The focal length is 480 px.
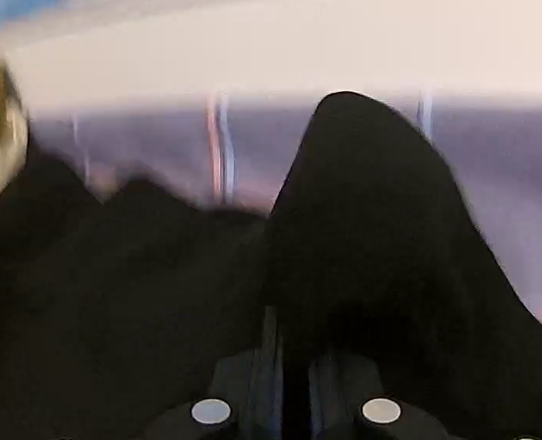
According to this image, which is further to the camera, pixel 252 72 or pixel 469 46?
pixel 252 72

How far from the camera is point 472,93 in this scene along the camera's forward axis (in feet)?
1.063

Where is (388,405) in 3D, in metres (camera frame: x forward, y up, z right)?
(0.076, -0.032, 0.020)

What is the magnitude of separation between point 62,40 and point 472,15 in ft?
1.244

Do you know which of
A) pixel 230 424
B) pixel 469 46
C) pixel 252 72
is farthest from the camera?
pixel 252 72

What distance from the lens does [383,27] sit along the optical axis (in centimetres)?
32.0

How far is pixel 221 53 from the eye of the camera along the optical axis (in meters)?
0.381

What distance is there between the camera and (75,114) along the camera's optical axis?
1.568 feet

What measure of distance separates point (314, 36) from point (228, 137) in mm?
114

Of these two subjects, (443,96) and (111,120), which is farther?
(111,120)

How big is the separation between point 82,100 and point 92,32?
3.32 inches

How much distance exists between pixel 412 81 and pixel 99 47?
11.40 inches

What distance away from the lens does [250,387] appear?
0.274ft

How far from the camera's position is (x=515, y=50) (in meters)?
0.292

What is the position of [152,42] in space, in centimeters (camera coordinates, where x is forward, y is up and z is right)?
(39.6, 15.6, -10.6)

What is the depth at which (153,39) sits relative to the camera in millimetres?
394

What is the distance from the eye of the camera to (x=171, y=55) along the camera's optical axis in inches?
15.68

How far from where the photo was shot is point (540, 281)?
25.1 cm

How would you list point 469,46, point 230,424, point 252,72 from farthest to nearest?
point 252,72 > point 469,46 > point 230,424

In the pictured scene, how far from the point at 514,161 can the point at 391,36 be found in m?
0.129

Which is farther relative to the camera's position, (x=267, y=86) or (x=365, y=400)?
(x=267, y=86)

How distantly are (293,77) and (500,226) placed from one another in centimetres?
19.6

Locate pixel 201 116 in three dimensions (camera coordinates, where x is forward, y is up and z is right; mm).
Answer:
(412, 90, -62)
